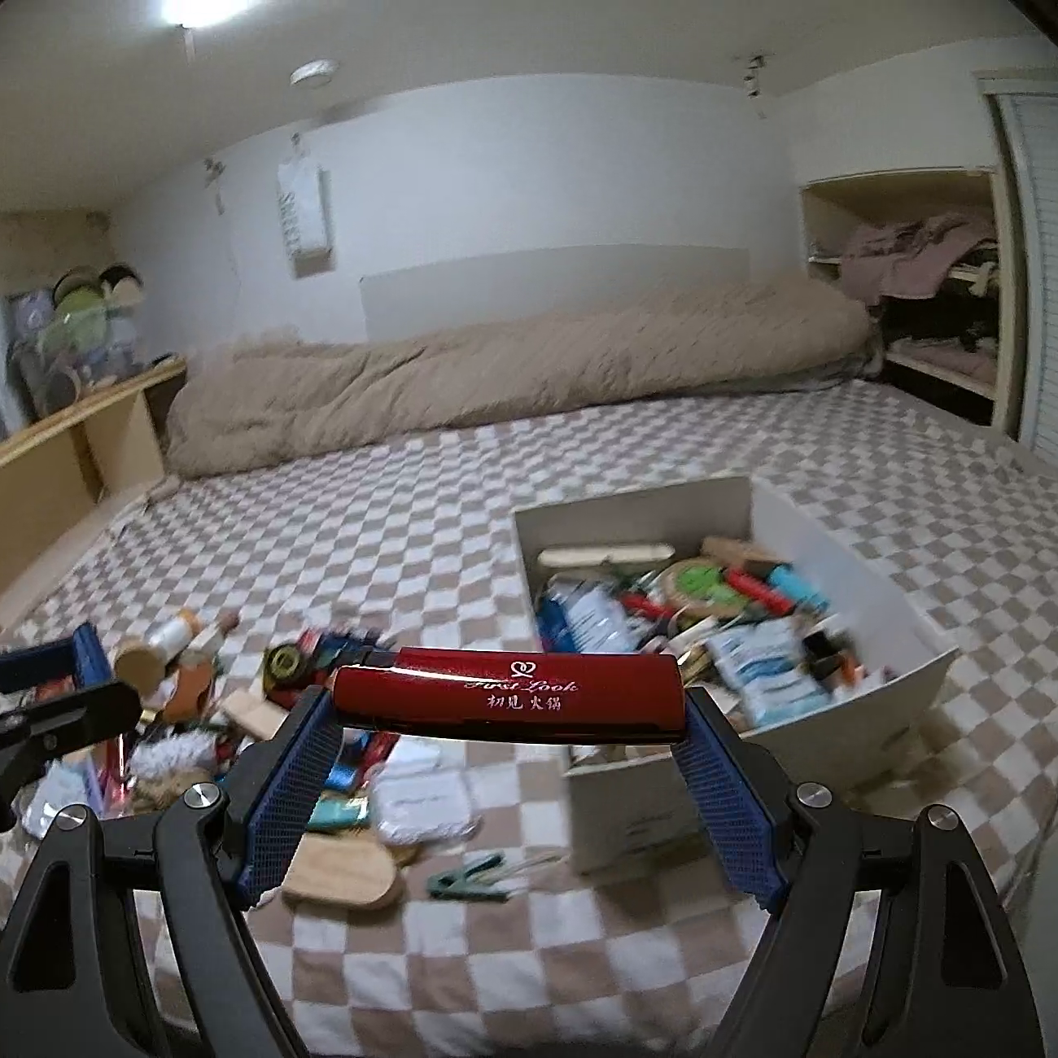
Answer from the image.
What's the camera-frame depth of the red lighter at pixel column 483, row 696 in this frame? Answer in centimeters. Around 10.7cm.
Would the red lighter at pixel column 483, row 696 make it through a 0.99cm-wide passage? No.
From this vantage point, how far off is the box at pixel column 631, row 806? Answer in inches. Around 9.1in.
